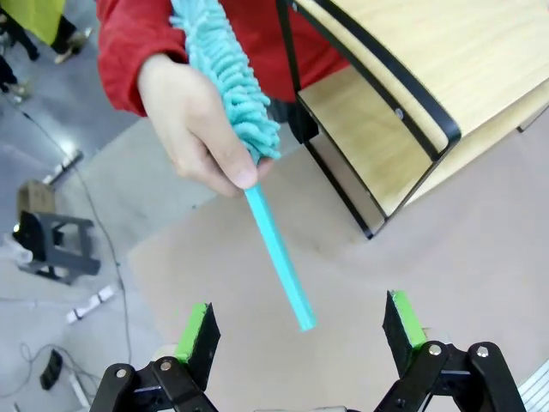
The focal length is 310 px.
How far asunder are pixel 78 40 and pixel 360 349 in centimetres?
302.4

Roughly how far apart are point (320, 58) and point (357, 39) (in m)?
0.420

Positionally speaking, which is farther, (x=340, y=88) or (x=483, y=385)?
(x=340, y=88)

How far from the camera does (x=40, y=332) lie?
1.509 m

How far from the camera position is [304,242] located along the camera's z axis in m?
0.503

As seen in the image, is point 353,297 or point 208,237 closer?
point 353,297

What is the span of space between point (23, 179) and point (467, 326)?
8.909 ft

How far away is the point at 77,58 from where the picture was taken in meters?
2.057

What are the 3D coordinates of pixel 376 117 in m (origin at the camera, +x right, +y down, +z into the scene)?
(0.121, -0.117, 0.361)

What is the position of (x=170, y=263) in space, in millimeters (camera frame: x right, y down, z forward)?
(-194, 94, 532)

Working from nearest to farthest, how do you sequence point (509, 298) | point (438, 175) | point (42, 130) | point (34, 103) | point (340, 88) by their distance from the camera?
point (438, 175), point (340, 88), point (509, 298), point (42, 130), point (34, 103)

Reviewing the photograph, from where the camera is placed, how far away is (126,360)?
1.384 metres

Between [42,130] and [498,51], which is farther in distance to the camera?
[42,130]

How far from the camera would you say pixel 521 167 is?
1.523 feet

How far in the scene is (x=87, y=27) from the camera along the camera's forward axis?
2107 millimetres

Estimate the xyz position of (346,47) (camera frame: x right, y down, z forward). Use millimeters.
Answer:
(47, -113, 191)

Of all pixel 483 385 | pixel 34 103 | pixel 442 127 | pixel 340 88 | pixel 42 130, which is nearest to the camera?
pixel 483 385

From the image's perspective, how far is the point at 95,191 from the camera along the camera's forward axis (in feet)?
5.559

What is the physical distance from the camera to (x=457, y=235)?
0.462 meters

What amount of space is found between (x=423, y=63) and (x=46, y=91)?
298.4cm

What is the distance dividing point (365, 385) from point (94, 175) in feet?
6.246

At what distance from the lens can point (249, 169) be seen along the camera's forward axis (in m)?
0.201

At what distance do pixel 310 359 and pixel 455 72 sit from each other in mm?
439
